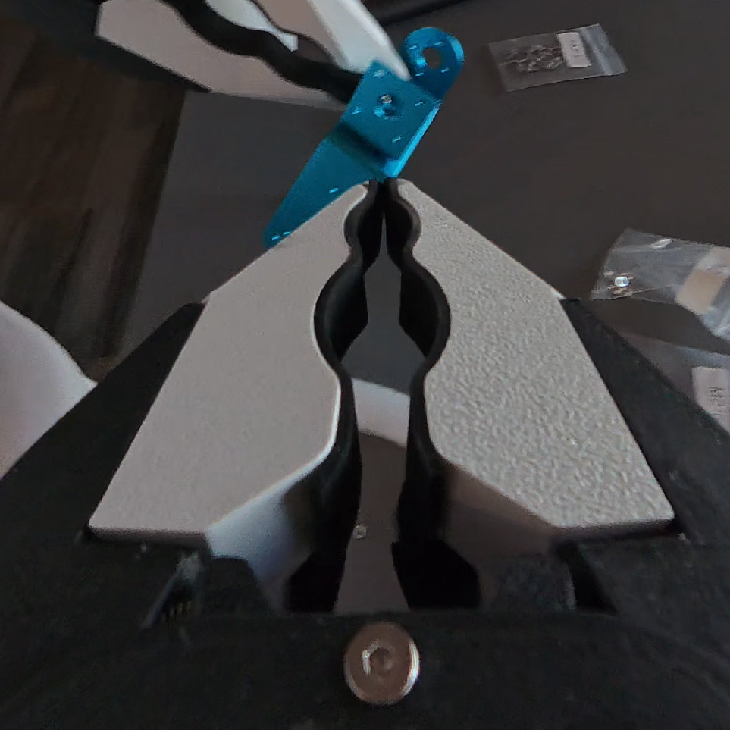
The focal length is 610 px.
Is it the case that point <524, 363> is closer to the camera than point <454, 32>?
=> Yep
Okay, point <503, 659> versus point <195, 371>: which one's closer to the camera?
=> Point <503, 659>
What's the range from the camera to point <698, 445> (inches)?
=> Roughly 2.9 in
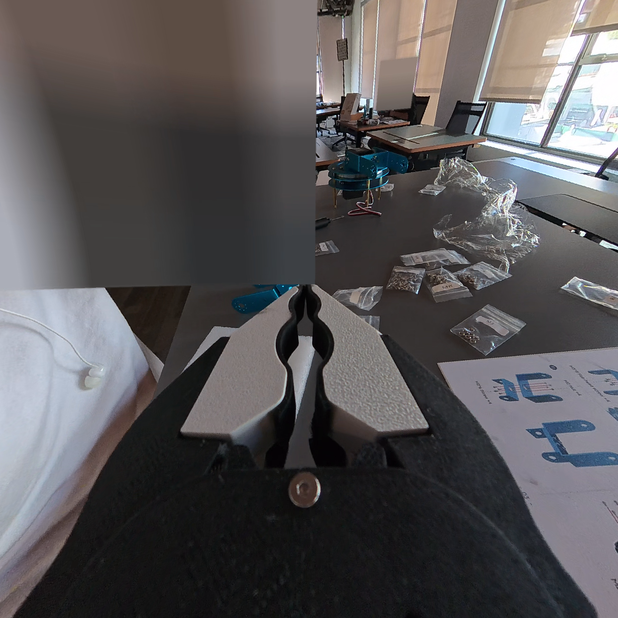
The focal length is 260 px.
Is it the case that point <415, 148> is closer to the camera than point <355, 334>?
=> Nope
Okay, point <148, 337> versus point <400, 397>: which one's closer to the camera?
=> Point <400, 397>
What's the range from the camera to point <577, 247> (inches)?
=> Roughly 14.3 in
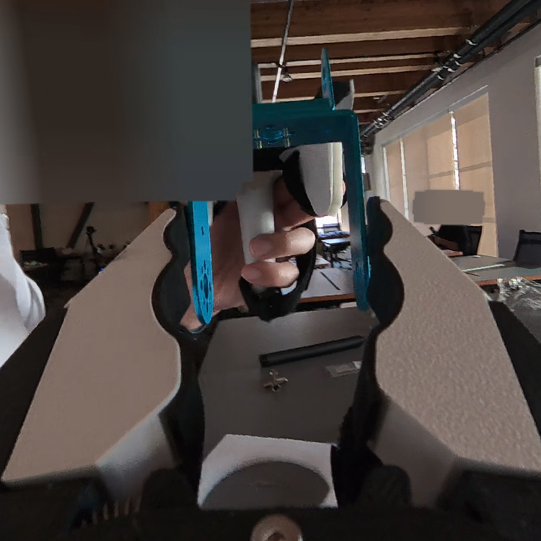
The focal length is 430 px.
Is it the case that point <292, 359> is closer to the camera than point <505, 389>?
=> Nope
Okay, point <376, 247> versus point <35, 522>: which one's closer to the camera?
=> Point <35, 522>
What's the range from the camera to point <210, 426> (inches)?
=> Roughly 17.5 in
